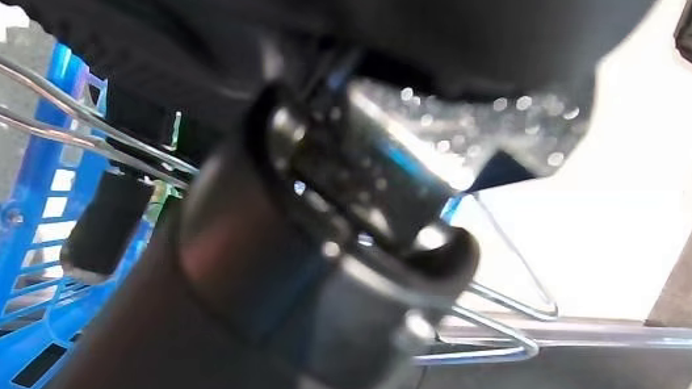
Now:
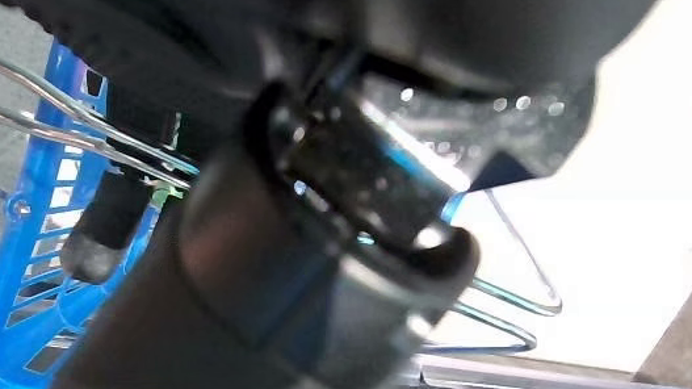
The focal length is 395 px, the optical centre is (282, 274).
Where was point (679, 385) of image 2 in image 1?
[689, 326]
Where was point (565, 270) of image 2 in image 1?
[563, 223]
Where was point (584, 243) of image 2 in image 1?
[579, 195]
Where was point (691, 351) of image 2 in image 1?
out of view
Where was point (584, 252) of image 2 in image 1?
[580, 204]
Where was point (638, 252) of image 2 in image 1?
[632, 199]
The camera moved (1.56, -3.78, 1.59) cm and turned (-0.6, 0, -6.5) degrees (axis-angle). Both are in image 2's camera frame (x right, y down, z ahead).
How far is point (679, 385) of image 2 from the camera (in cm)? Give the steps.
In image 1: (689, 326)
Lens distortion: too large to triangulate
Depth by eye ≈ 94.9 cm
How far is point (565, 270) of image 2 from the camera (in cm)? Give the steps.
In image 1: (563, 223)
Lens distortion: small
Corrected for the turn = (563, 223) rotated by (0.6, 0, 6.5) degrees = (567, 251)
Disparity in y = 251 - 270 = -19 px
Pixels from centre = 251 - 274 = -23 px
Depth = (focal length · move down - pixels from centre · move ahead) / disparity = (395 · (-3.78) - (-23) · 1.59) / (-19) = (-1493.1 - (-36.57)) / (-19) = -1456.53 / (-19) = 76.7 cm
